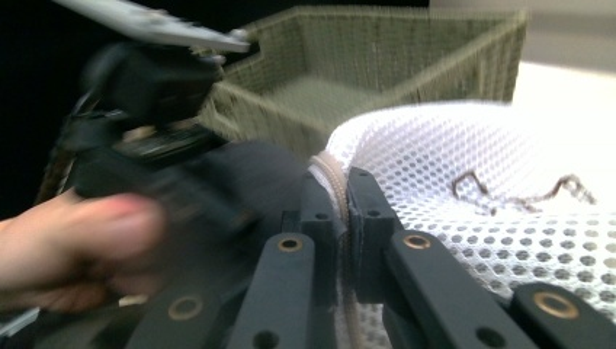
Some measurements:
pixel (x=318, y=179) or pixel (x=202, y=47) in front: pixel (x=318, y=179)
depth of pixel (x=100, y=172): 125 millimetres
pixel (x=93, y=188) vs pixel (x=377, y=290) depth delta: 45 millimetres
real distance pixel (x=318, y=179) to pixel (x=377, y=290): 35 millimetres
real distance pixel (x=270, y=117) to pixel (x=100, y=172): 154 millimetres
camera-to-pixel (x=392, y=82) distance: 489 millimetres
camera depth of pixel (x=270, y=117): 262 millimetres
